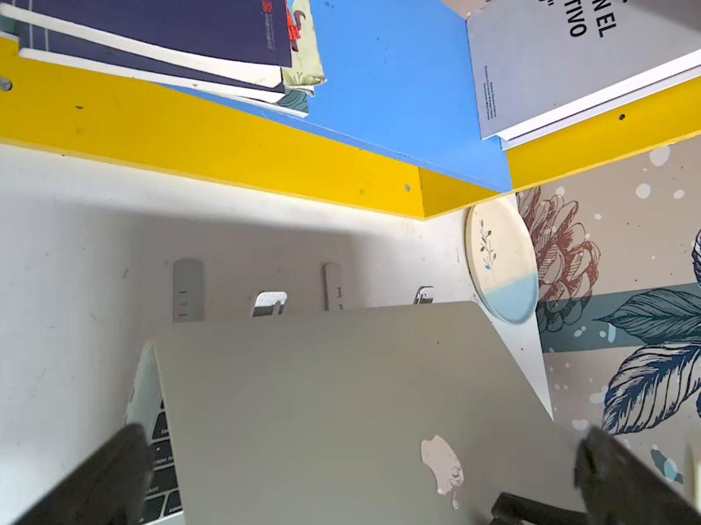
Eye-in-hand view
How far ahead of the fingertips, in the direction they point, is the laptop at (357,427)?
10.3 cm
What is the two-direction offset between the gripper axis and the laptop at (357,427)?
0.6 cm left; 13.1 cm down
